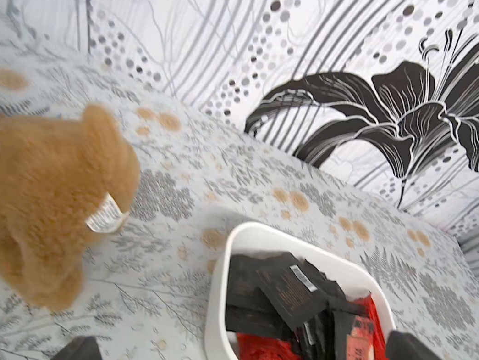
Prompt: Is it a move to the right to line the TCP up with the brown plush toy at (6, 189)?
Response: no

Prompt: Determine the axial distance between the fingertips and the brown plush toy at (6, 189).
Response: roughly 5.2 in

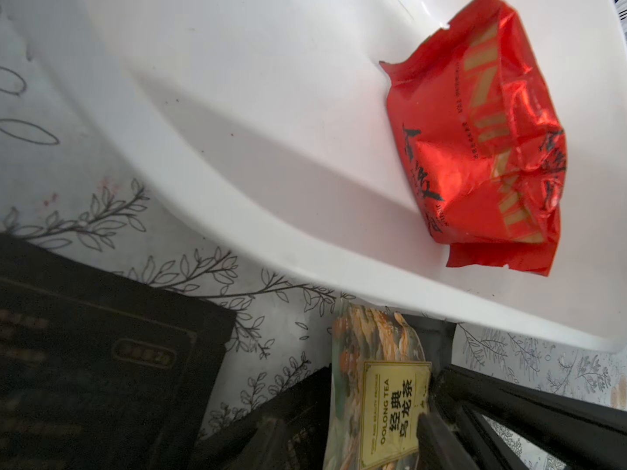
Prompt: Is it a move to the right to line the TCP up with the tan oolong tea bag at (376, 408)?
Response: yes

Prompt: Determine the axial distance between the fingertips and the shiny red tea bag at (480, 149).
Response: roughly 2.1 in

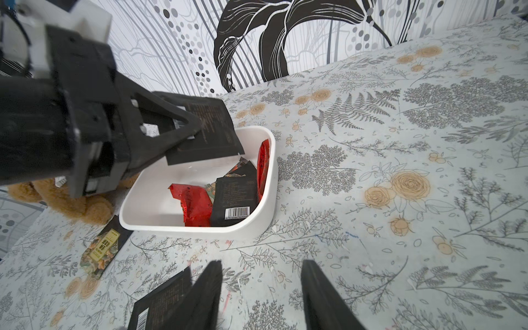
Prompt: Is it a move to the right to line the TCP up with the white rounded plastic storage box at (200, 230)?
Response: no

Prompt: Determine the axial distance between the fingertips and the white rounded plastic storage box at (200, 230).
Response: roughly 3.8 in

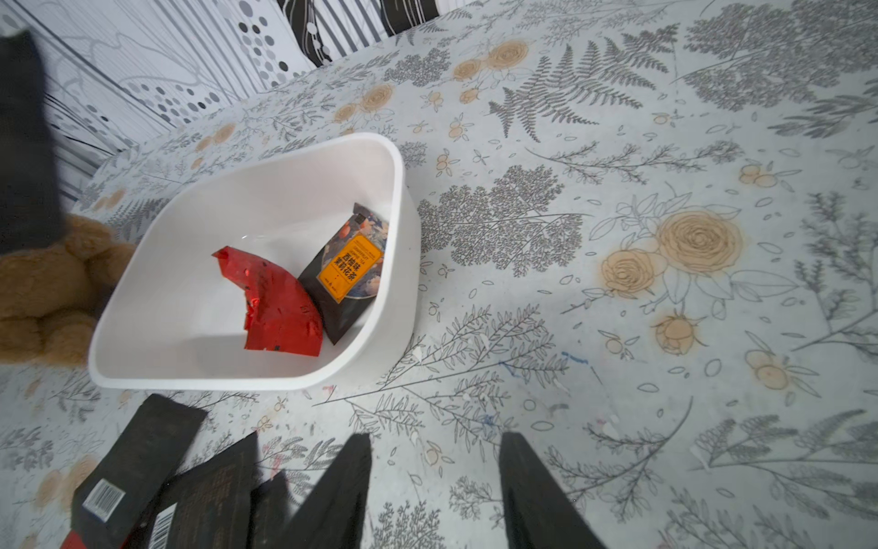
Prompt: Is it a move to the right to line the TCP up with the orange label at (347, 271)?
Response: no

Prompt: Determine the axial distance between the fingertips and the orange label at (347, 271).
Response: roughly 6.1 in

